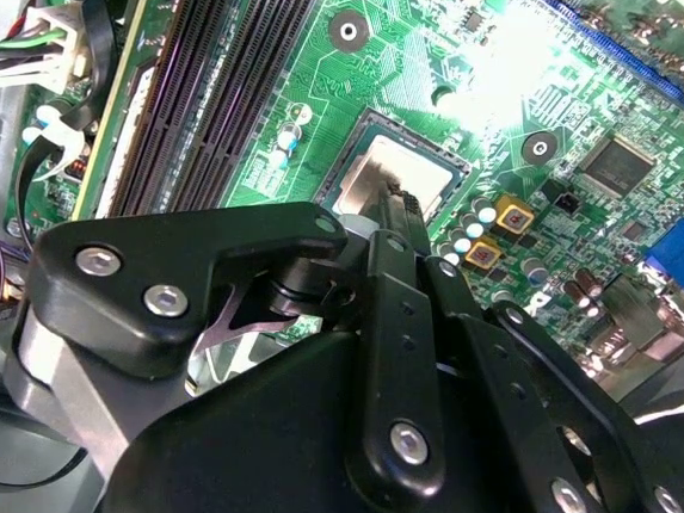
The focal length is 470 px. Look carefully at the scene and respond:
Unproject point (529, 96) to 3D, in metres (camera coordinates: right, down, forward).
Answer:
(0.061, -0.052, 0.149)

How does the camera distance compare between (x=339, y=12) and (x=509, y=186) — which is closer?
(x=339, y=12)

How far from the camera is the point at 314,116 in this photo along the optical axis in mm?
154

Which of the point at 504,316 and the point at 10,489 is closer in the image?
the point at 504,316

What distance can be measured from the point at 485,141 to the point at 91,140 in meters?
0.127

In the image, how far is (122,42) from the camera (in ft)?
0.376

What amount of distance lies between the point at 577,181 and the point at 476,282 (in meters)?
0.054

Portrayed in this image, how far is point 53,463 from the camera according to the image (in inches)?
9.07

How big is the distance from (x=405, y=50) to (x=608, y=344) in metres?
0.153

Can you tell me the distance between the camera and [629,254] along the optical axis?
184 mm

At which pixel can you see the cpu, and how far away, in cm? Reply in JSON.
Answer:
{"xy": [419, 166], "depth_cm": 15.9}

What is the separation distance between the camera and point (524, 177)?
166 mm

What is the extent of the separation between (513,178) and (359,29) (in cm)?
7.4

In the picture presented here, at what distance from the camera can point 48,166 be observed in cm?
16.4

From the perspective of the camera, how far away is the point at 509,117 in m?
0.153

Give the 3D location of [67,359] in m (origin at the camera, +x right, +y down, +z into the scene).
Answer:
(-0.040, 0.015, 0.070)

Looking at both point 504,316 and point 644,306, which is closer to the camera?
point 504,316

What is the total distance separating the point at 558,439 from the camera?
7.8 cm
